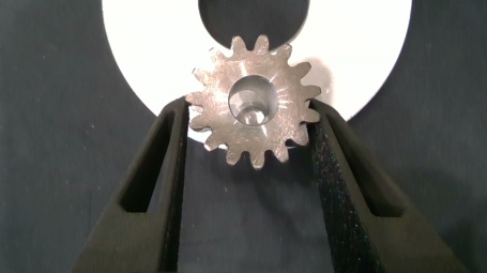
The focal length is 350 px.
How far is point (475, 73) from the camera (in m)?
0.161
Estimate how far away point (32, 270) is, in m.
0.177
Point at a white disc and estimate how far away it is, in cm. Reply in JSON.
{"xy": [348, 40], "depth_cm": 15.3}
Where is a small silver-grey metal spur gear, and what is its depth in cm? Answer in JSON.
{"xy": [253, 100], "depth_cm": 11.6}
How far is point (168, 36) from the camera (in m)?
0.155
